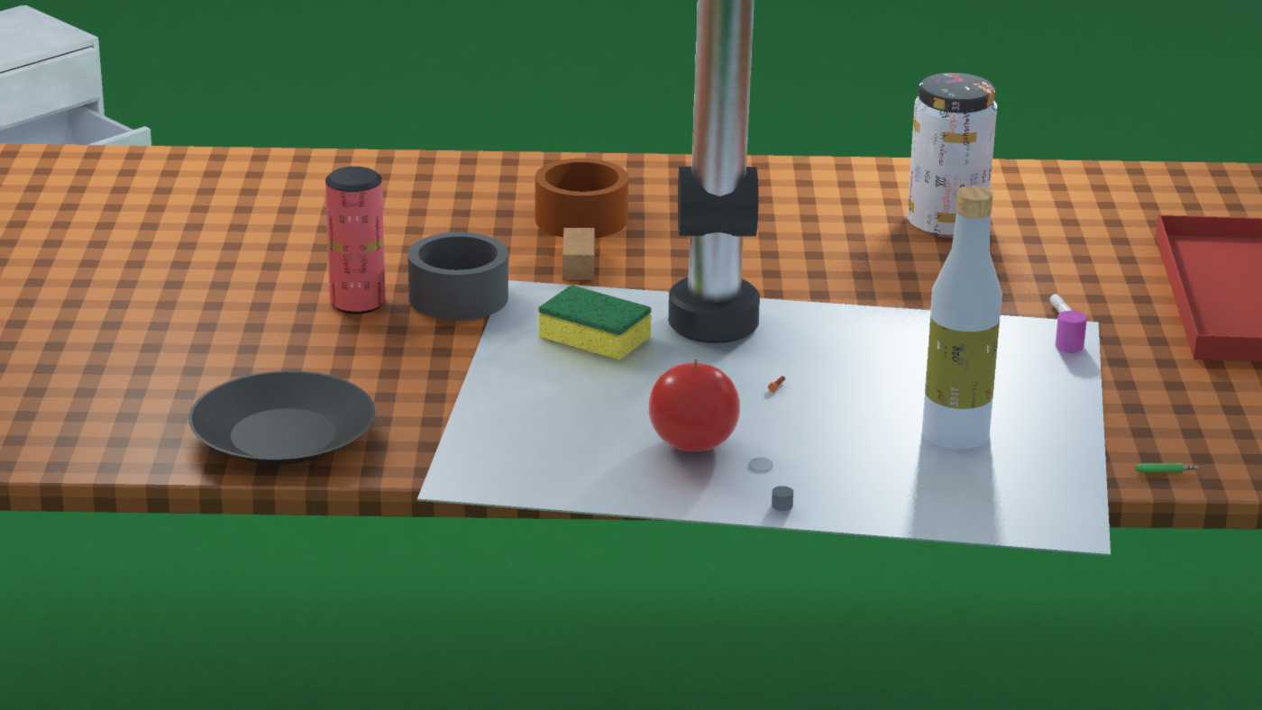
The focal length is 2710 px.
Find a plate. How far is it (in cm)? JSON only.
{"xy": [281, 416], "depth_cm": 239.1}
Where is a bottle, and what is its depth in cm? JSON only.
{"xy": [964, 332], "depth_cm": 231.1}
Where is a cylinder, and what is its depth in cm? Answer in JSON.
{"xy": [1071, 331], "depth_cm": 252.0}
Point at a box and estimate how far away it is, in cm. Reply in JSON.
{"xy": [578, 254], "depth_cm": 264.3}
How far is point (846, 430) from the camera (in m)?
2.390
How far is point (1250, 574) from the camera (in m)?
3.422
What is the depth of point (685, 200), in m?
2.479
